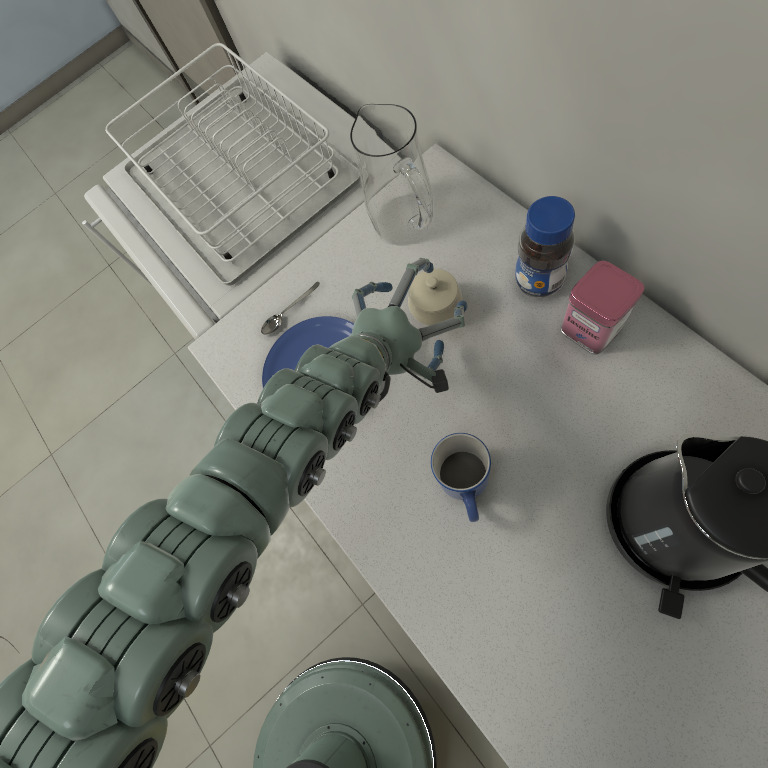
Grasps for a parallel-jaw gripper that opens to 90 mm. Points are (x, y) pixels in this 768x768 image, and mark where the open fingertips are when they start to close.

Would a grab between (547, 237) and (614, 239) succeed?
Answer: No

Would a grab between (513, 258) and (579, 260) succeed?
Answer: No

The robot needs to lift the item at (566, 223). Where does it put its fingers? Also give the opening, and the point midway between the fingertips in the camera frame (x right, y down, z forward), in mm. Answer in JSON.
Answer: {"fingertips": [[518, 229], [578, 235]], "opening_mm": 83, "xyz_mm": [235, -218, 741]}

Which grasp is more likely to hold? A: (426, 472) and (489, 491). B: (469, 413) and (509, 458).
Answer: A

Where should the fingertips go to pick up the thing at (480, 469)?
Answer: [[427, 466], [491, 485]]

